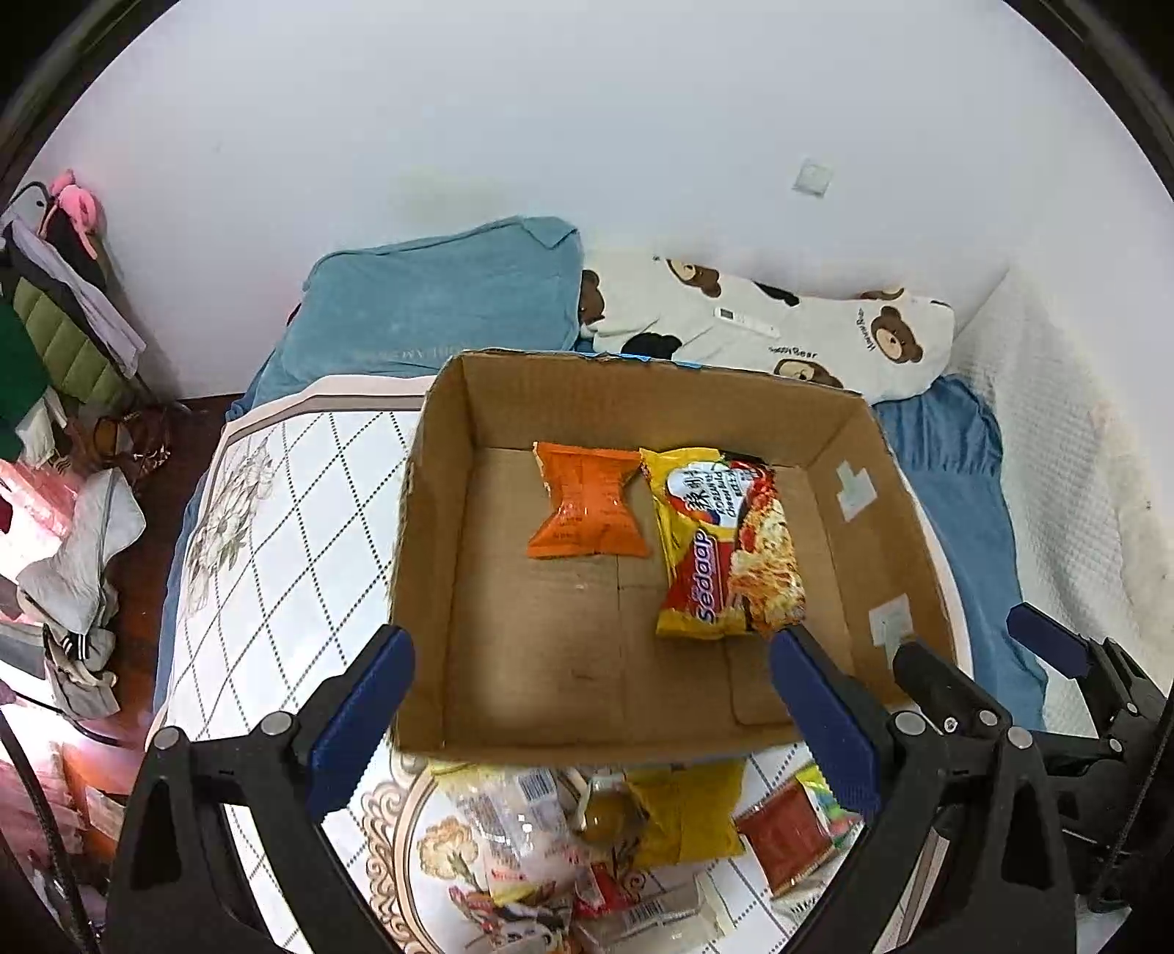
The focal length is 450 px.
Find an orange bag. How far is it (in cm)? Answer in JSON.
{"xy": [585, 481], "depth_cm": 31.1}
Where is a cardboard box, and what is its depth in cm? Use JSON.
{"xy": [540, 660], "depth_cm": 27.8}
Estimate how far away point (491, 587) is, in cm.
29.9
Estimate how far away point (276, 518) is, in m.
0.297
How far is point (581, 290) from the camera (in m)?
0.877
